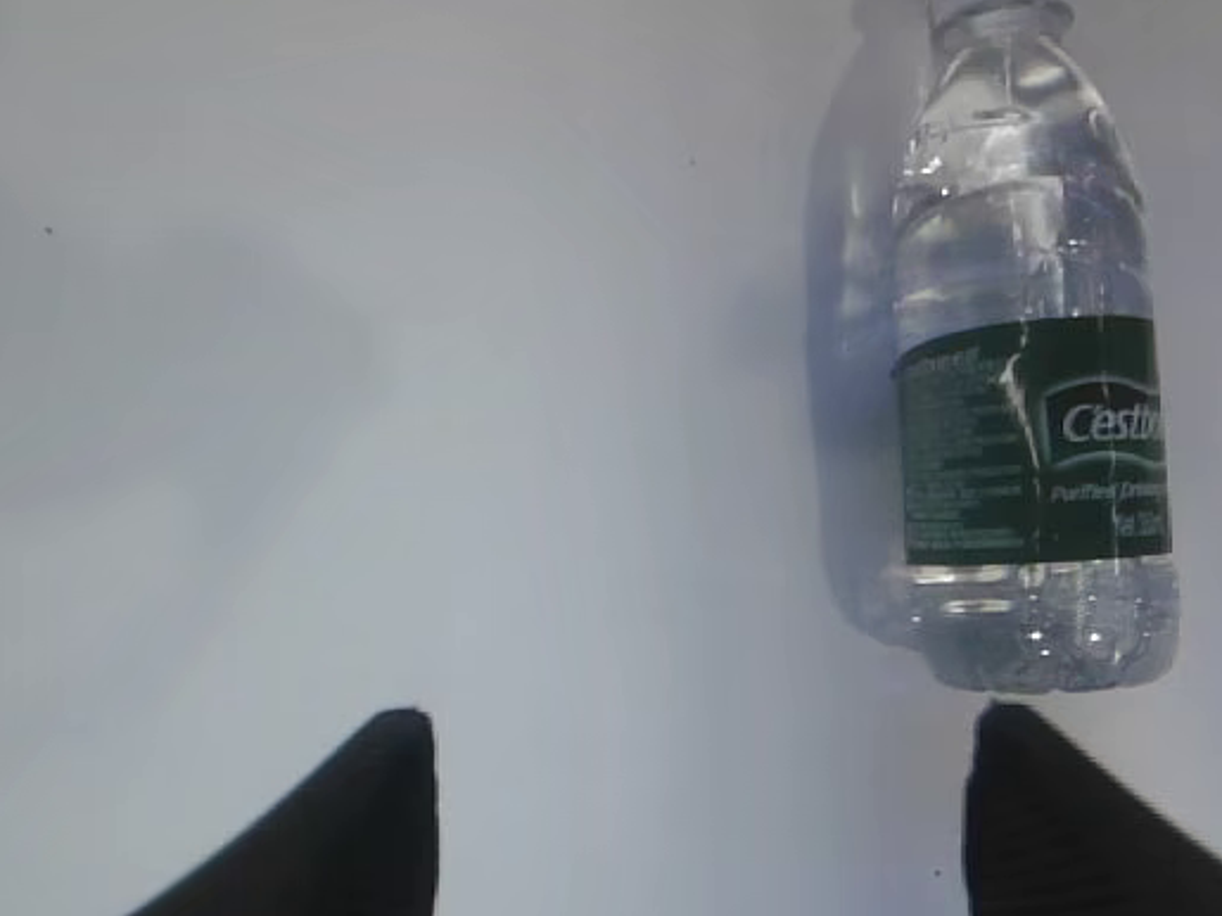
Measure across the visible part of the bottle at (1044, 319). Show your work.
True size: about 5.7 cm
Opposite edges: (896, 329), (1152, 313)
Apparent size = sqrt((1152 - 896)^2 + (329 - 313)^2) = 256 px
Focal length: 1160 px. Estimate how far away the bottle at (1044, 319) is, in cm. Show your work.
Depth = focal length * true size / apparent size = 1160 * 5.7 / 256 = 25.8 cm
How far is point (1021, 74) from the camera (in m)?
0.274
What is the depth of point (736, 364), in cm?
30.9
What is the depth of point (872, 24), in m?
0.314
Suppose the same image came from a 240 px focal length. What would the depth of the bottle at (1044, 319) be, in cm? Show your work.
Depth = focal length * true size / apparent size = 240 * 5.7 / 256 = 5.3 cm
